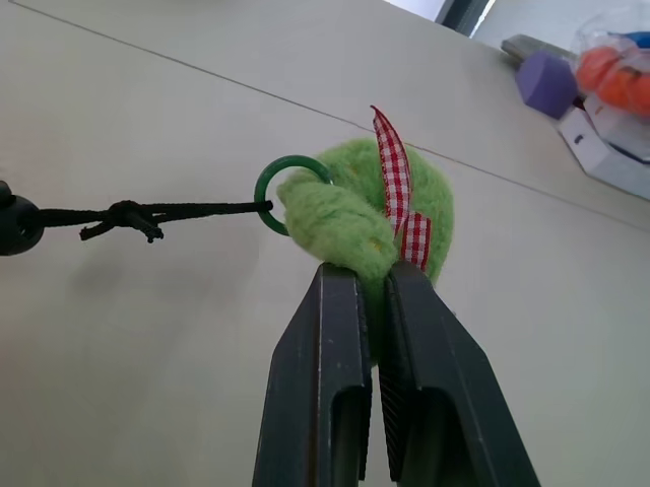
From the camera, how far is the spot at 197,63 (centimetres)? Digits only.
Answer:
28.4
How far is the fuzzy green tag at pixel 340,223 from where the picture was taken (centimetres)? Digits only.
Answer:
8.4
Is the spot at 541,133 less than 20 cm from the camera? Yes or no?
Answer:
No
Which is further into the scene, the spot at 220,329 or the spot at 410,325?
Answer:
spot at 220,329
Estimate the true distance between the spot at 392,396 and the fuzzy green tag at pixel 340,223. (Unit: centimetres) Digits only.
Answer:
3.5
